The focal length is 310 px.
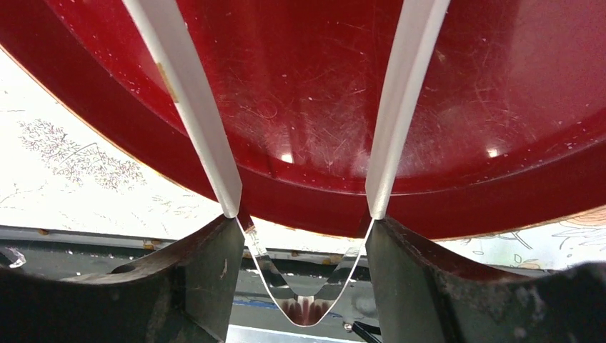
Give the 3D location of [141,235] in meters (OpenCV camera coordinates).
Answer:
(-0.140, 0.051, 0.261)

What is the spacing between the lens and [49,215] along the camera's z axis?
0.872ft

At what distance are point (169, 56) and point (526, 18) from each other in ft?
0.385

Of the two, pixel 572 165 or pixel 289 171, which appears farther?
pixel 289 171

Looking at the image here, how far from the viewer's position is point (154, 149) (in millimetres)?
158

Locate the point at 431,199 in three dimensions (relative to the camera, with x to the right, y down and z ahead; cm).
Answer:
(6.6, 1.3, 16.3)

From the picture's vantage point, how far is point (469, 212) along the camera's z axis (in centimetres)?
15.1

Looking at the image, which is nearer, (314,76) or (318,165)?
(314,76)

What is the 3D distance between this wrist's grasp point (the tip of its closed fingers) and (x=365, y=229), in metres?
0.030

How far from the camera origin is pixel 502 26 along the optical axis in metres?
0.108

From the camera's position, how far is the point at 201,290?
8.8 centimetres

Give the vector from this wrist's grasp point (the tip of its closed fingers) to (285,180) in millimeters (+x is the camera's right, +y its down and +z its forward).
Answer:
(-11, -15, 29)

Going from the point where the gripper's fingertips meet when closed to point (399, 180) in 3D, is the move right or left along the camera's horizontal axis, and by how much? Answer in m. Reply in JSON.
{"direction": "right", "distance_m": 0.050}

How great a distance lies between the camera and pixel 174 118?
0.535ft

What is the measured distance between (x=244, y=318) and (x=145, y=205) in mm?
175

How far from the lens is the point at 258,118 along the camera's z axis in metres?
0.154

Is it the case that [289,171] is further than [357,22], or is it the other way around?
[289,171]

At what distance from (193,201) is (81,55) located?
108mm

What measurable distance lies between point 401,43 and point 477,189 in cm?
9.5

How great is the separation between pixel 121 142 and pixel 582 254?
10.49 inches

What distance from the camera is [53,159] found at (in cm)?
21.1

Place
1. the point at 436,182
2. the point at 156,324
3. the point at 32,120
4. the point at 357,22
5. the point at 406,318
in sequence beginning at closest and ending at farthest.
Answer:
the point at 156,324, the point at 406,318, the point at 357,22, the point at 436,182, the point at 32,120

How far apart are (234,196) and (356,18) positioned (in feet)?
0.275

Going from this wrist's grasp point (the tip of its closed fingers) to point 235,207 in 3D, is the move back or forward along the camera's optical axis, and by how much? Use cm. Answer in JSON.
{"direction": "back", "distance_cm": 2.1}

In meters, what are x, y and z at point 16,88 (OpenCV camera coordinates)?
(-0.164, -0.049, 0.173)

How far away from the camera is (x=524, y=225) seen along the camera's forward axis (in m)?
0.136

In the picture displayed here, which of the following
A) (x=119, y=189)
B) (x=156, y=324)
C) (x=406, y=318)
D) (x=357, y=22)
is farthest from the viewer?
(x=119, y=189)
